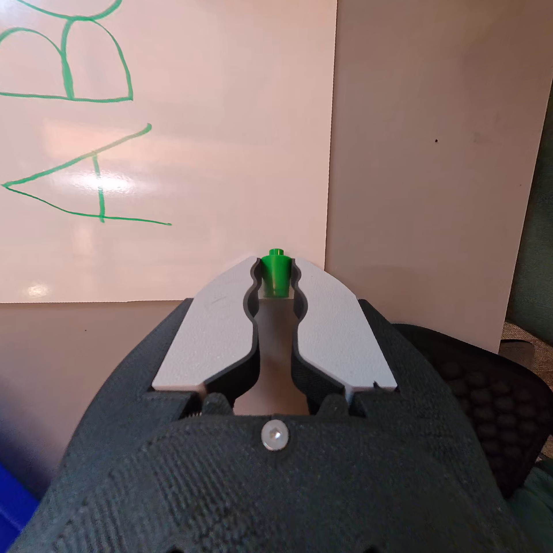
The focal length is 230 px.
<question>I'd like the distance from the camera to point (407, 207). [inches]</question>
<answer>Around 6.1 in</answer>
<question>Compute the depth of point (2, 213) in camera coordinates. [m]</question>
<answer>Around 0.127 m</answer>
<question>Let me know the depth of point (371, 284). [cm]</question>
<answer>Around 16.1 cm</answer>
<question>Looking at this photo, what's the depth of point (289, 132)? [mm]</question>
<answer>Around 139 mm</answer>
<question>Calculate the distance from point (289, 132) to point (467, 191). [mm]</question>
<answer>Around 128 mm</answer>
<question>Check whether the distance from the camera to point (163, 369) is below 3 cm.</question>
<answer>Nope</answer>
